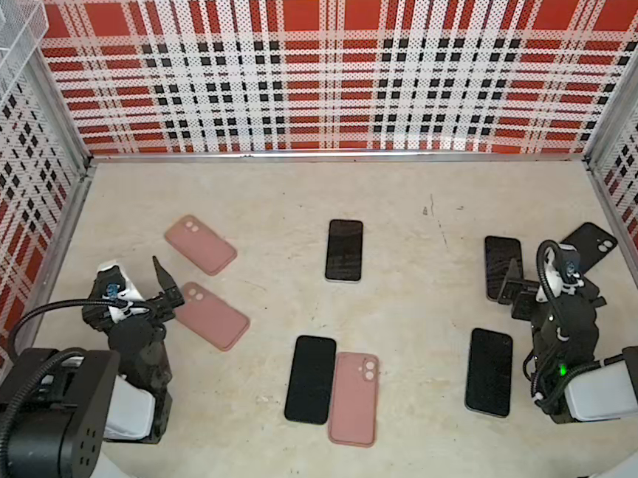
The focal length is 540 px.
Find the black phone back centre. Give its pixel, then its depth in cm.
(344, 243), 107.7 cm
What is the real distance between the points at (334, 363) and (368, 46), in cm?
60.8
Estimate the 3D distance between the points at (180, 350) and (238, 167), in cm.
44.6
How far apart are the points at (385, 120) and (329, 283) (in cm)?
42.4
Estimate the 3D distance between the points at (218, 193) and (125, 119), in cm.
26.8
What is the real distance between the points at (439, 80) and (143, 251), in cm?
70.3
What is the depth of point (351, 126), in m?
1.25
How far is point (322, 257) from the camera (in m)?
1.06
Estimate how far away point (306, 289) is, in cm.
101.7
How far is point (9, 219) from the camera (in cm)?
100.1
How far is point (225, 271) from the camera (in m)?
1.04
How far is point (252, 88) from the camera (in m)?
1.15
